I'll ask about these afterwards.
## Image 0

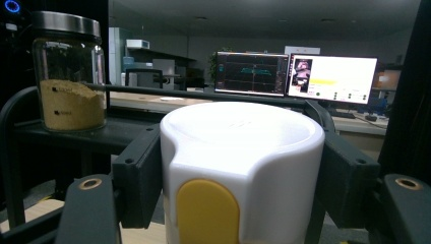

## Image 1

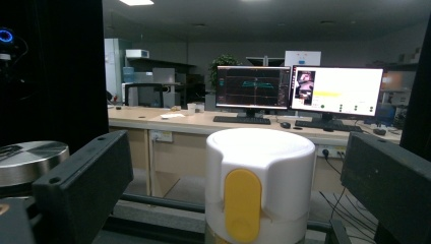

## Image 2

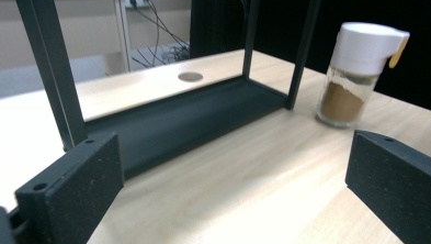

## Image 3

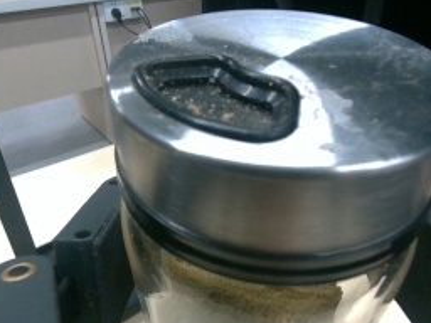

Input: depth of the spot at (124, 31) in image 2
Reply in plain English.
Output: I'd estimate 4.6 ft.
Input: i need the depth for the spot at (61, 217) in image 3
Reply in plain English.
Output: Looks like 1.1 ft.
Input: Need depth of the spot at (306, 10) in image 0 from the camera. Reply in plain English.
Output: The spot at (306, 10) in image 0 sits about 15.7 ft away.
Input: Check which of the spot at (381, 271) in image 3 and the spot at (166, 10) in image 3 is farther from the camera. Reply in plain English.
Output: The spot at (166, 10) in image 3.
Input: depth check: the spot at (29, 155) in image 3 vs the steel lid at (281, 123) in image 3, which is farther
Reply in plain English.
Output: The spot at (29, 155) in image 3, I'd say.
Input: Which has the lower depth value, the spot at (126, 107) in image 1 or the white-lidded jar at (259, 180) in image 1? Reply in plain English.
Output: Looks like the white-lidded jar at (259, 180) in image 1.
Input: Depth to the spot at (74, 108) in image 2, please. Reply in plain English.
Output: I'd say 0.6 ft.
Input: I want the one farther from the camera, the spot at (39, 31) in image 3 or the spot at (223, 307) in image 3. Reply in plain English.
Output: That's the spot at (39, 31) in image 3.
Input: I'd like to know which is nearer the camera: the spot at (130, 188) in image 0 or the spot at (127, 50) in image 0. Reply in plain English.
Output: Should be the spot at (130, 188) in image 0.
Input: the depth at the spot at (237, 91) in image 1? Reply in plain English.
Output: Somewhere near 6.1 ft.
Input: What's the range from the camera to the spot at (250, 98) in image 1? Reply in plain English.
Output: Roughly 6.1 ft.
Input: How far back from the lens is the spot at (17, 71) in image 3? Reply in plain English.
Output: It's roughly 4.4 ft from the lens.
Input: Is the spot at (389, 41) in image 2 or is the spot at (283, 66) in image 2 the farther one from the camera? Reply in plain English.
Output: Farther: the spot at (283, 66) in image 2
